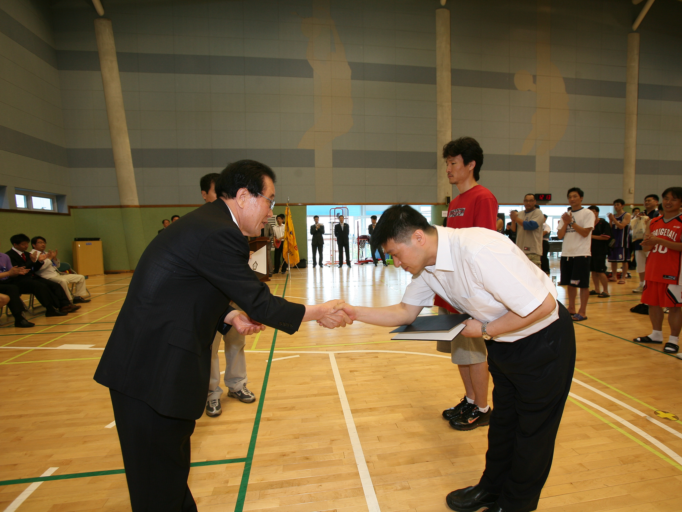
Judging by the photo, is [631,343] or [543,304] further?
[631,343]

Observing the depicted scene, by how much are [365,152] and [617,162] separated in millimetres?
11000

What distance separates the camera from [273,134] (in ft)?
42.7

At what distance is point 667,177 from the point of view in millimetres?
14852

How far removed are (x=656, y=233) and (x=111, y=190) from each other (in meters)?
14.8

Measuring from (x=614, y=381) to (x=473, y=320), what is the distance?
114 inches

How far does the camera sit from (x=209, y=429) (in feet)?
9.04

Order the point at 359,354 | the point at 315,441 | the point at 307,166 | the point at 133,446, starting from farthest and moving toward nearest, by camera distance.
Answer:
1. the point at 307,166
2. the point at 359,354
3. the point at 315,441
4. the point at 133,446

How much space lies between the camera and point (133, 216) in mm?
12631

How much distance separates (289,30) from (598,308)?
13079 mm

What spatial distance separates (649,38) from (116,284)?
22.5m

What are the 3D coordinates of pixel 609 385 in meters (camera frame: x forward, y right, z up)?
(3.26, 2.55, -1.23)

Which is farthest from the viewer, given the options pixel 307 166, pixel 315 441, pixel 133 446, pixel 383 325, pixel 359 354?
pixel 307 166

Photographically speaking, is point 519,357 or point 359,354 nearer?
point 519,357

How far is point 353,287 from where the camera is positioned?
8713 mm

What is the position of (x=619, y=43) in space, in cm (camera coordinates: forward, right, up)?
(1443, 1176, 896)

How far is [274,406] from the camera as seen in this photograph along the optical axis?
3079 mm

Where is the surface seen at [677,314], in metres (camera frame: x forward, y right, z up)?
(4.08, 4.04, -0.70)

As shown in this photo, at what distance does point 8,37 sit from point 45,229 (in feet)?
17.6

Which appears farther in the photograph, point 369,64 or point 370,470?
point 369,64

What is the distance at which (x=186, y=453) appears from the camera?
59.5 inches

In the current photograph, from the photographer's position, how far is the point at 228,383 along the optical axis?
3.24 m

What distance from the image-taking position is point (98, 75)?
1235 cm
